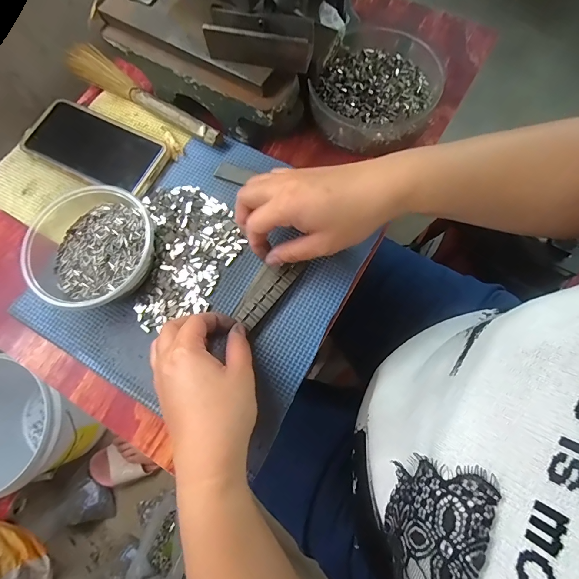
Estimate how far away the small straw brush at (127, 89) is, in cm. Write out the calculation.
Edge pixels: (70, 48), (213, 145)
Physical size parallel to the image plane ≈ 19.3 cm
Size in the image = √((213 − 70)² + (145 − 48)²) = 173 px
Focal length ≈ 350 px
Depth = focal length × physical size / size in the image = 350 × 19.3 / 173 = 39.0 cm
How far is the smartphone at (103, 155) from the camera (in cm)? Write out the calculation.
Edge pixels: (36, 120), (157, 176)
Physical size parallel to the image plane ≈ 14.3 cm
Size in the image = √((157 − 36)² + (176 − 120)²) = 133 px
Depth = focal length × physical size / size in the image = 350 × 14.3 / 133 = 37.6 cm
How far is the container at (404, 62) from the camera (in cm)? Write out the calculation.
Edge pixels: (308, 84), (443, 84)
Physical size parallel to the image plane ≈ 14.8 cm
Size in the image = 443 − 308 = 135 px
Depth = focal length × physical size / size in the image = 350 × 14.8 / 135 = 38.4 cm
